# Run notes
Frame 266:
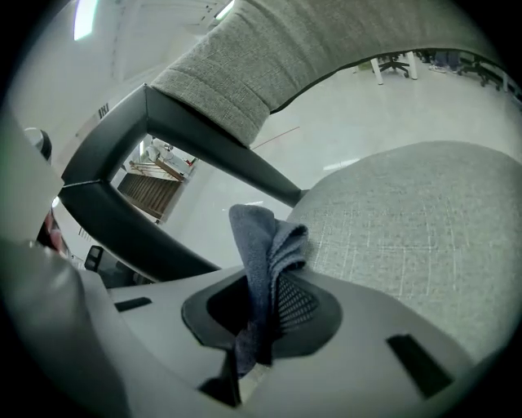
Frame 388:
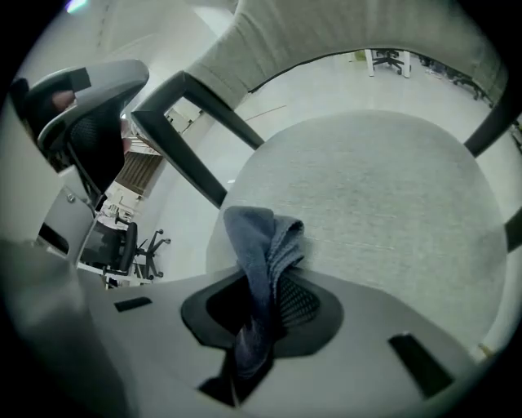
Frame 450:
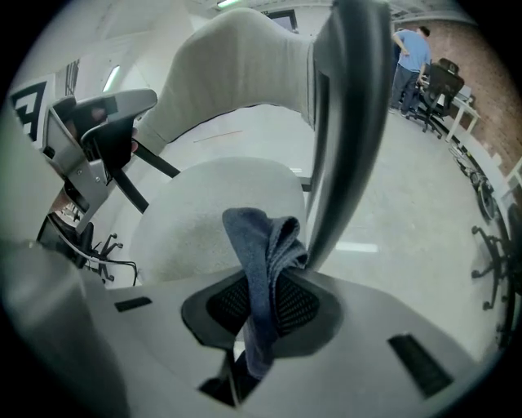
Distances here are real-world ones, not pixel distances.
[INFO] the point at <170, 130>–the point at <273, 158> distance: 82 centimetres
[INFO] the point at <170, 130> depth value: 29 centimetres
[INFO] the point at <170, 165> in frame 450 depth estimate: 35 centimetres
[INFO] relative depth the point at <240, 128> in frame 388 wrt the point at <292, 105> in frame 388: -88 centimetres
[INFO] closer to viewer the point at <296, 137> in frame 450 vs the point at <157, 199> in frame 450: the point at <157, 199> in frame 450
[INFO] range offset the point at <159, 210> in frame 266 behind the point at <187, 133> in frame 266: 277 centimetres
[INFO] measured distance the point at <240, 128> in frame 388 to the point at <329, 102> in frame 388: 121 centimetres
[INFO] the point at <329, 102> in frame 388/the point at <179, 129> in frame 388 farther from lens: the point at <179, 129> in frame 388
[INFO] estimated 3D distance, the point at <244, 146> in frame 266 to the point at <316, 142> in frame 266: 101 centimetres
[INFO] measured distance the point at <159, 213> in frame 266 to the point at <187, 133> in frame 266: 397 centimetres
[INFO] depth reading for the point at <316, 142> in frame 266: 90 centimetres
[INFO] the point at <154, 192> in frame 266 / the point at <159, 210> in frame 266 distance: 97 centimetres
